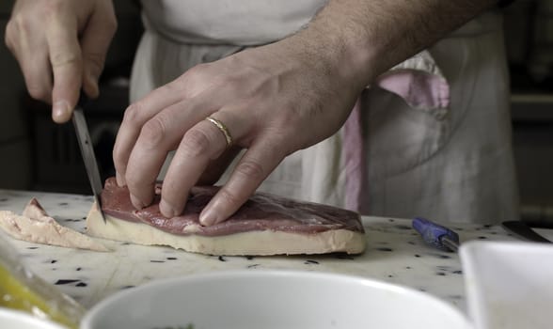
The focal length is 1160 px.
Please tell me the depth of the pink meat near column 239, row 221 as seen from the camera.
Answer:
77.9 cm
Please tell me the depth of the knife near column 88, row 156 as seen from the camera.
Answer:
83.5 cm
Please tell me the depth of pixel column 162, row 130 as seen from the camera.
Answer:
77.0 cm
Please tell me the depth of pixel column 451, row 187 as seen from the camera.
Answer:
102.1 cm
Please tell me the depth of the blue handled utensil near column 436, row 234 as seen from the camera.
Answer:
79.6 cm
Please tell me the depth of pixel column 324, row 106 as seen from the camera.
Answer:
80.3 cm
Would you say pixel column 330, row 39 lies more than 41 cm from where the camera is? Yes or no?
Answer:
yes
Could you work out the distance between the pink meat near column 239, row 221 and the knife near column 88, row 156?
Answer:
13.1 cm
